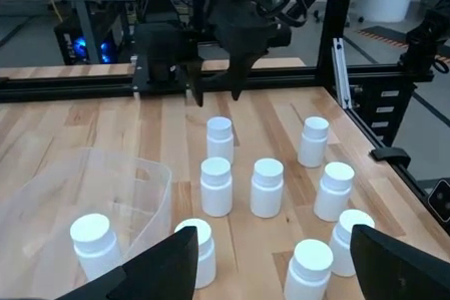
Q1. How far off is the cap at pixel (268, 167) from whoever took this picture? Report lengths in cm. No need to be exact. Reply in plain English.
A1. The camera is 40 cm from the cap at pixel (268, 167).

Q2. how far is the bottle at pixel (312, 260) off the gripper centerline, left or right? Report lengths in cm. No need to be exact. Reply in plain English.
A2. 5 cm to the right, roughly.

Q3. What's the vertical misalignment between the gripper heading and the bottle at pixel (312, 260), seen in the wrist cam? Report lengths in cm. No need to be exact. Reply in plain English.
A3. A correction of 11 cm down.

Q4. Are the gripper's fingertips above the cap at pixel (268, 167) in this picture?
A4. No.

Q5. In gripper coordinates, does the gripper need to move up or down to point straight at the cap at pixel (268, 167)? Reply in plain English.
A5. For pointing at the cap at pixel (268, 167), the required vertical shift in the tool frame is down.

